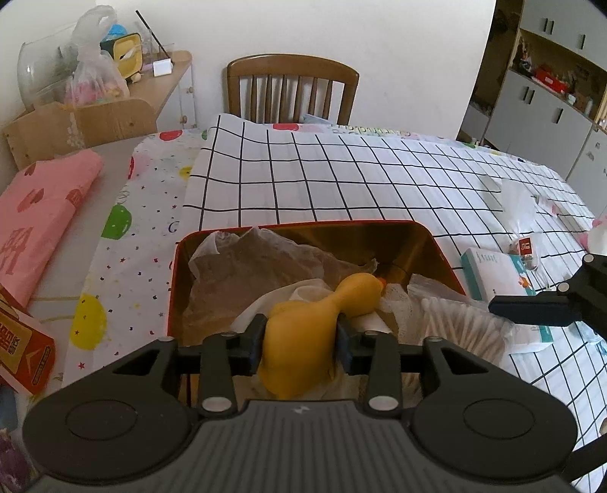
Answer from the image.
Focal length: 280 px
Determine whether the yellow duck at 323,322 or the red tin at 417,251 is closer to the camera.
The yellow duck
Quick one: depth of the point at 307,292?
About 155 millimetres
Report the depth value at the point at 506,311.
About 127 millimetres
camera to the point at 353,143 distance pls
About 410 millimetres
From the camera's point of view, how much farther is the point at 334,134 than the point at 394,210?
About 110 millimetres
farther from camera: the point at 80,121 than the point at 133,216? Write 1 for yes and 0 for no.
1
